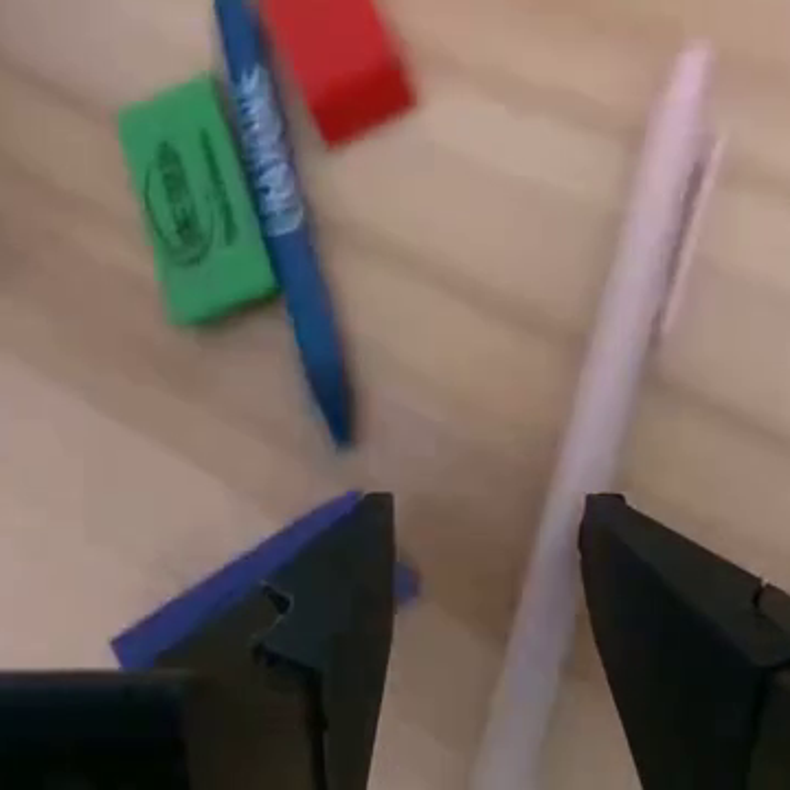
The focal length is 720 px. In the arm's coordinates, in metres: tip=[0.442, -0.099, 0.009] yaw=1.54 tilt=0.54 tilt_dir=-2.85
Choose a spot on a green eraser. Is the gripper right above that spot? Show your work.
Green eraser: at (200, 198)
Spot straight below the gripper: (503, 519)
Offset right in the image ≈ -0.054 m
Offset up in the image ≈ 0.057 m
Image right, in the arm's axes = (cos(yaw), sin(yaw)) = (cos(1.54), sin(1.54)) = (0.031, 1.000)
Image up, in the arm's axes = (-sin(yaw), cos(yaw)) = (-1.000, 0.031)
Move = offset right · image right + offset up · image up = -0.054 · (0.031, 1.000) + 0.057 · (-1.000, 0.031) = (-0.059, -0.052) m
Goal = tip + move = (0.442, -0.099) + (-0.059, -0.052) = (0.383, -0.151) m
Distance to move = √((-0.059)² + (-0.052)²) = 0.079 m
Lined up (within 0.02 m)? 0.079 ≥ 0.02, so no
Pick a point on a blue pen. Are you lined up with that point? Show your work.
Blue pen: at (281, 209)
Spot straight below the gripper: (503, 519)
Offset right in the image ≈ -0.038 m
Offset up in the image ≈ 0.055 m
Image right, in the arm's axes = (cos(yaw), sin(yaw)) = (cos(1.54), sin(1.54)) = (0.031, 1.000)
Image up, in the arm's axes = (-sin(yaw), cos(yaw)) = (-1.000, 0.031)
Move = offset right · image right + offset up · image up = -0.038 · (0.031, 1.000) + 0.055 · (-1.000, 0.031) = (-0.056, -0.036) m
Goal = tip + move = (0.442, -0.099) + (-0.056, -0.036) = (0.386, -0.135) m
Distance to move = √((-0.056)² + (-0.036)²) = 0.067 m
Lined up (within 0.02 m)? 0.067 ≥ 0.02, so no
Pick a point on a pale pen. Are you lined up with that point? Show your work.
Pale pen: at (624, 350)
Spot straight below the gripper: (503, 519)
Offset right in the image ≈ 0.021 m
Offset up in the image ≈ 0.029 m
Image right, in the arm's axes = (cos(yaw), sin(yaw)) = (cos(1.54), sin(1.54)) = (0.031, 1.000)
Image up, in the arm's axes = (-sin(yaw), cos(yaw)) = (-1.000, 0.031)
Move = offset right · image right + offset up · image up = 0.021 · (0.031, 1.000) + 0.029 · (-1.000, 0.031) = (-0.028, 0.022) m
Goal = tip + move = (0.442, -0.099) + (-0.028, 0.022) = (0.414, -0.077) m
Distance to move = √((-0.028)² + 0.022²) = 0.036 m
Lined up (within 0.02 m)? 0.036 ≥ 0.02, so no
